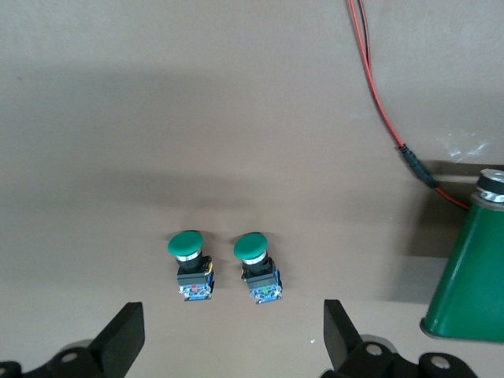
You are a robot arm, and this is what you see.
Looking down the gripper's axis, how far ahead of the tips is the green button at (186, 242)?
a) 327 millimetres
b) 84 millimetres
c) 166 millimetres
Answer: c) 166 millimetres
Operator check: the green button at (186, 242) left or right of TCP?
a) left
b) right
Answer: a) left
